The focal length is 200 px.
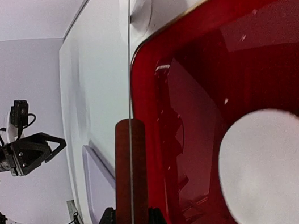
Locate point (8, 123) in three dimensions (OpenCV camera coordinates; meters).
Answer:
(-0.284, 0.023, 0.322)

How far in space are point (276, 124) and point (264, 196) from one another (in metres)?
0.037

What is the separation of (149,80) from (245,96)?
8.3 centimetres

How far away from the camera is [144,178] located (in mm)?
91

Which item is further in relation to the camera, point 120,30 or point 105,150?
point 105,150

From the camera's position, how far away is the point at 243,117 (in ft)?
0.308

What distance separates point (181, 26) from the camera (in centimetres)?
11.9

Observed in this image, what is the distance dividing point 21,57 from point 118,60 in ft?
2.209

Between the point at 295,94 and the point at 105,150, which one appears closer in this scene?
the point at 295,94

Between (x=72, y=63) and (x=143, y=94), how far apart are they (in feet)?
1.320

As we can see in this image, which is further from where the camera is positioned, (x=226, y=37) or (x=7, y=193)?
(x=7, y=193)

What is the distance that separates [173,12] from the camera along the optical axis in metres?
0.134

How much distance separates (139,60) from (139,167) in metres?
0.090

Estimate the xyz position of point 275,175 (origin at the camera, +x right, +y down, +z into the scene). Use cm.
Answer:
(6.1, 3.0, 7.7)

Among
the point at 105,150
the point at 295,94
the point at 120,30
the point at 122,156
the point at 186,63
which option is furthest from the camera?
the point at 105,150

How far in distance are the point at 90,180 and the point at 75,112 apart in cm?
19.0

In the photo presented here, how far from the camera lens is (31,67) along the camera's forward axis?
27.11 inches

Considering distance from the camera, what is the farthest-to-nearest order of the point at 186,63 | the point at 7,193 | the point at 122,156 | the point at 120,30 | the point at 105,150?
the point at 7,193
the point at 105,150
the point at 120,30
the point at 186,63
the point at 122,156

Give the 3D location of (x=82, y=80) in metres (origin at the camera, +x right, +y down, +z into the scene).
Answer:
(-0.140, -0.066, 0.391)

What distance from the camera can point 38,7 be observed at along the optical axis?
16.19 inches

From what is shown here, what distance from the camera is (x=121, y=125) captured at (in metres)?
0.103

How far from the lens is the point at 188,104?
0.431ft

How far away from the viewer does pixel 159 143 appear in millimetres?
162
